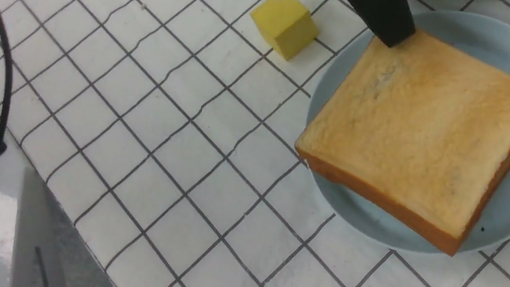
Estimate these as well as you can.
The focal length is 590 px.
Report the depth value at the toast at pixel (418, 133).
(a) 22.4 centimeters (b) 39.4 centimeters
(b)
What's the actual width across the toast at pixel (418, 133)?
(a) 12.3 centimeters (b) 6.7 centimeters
(a)
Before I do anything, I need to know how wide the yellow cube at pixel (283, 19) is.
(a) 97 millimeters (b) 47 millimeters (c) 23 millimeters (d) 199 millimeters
(b)
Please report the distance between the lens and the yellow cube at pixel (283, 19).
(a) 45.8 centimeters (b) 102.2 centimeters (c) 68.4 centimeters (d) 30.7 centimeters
(a)
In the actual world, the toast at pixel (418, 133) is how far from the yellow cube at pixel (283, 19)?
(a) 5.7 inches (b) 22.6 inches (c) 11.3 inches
(a)
